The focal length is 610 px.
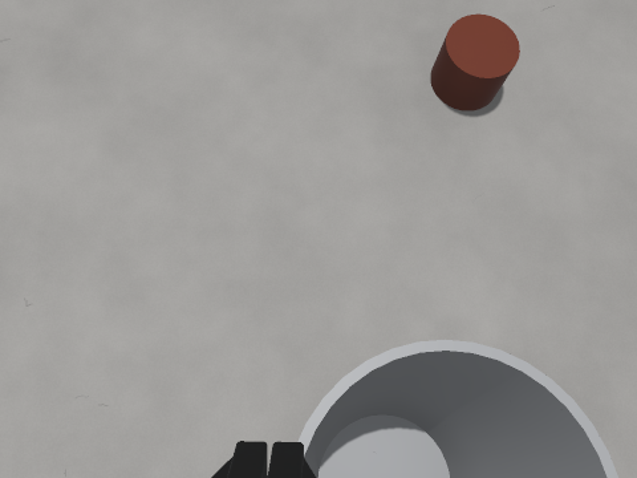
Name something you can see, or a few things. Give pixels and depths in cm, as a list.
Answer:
- cylinder [474, 61]: 29.1 cm

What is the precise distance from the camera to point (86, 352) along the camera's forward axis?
0.265 m

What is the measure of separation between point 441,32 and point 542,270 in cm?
13.9

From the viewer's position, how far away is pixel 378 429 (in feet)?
0.854

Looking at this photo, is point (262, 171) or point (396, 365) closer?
point (396, 365)

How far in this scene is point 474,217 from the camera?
0.299 meters

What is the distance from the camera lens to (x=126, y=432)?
0.256 metres

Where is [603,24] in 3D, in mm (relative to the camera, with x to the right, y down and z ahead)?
(159, -120, 341)

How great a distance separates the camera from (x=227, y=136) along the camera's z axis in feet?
0.993

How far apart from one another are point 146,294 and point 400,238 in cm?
12.2

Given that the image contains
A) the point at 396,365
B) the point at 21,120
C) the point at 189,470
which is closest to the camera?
the point at 396,365

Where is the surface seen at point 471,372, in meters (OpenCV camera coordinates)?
(0.046, 0.040, 0.182)

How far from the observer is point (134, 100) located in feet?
1.002

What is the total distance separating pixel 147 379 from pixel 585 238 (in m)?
0.218

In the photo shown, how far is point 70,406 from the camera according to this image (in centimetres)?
25.8

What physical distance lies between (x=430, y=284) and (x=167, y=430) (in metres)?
0.135

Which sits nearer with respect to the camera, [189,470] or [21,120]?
[189,470]

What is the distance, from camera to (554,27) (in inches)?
13.30
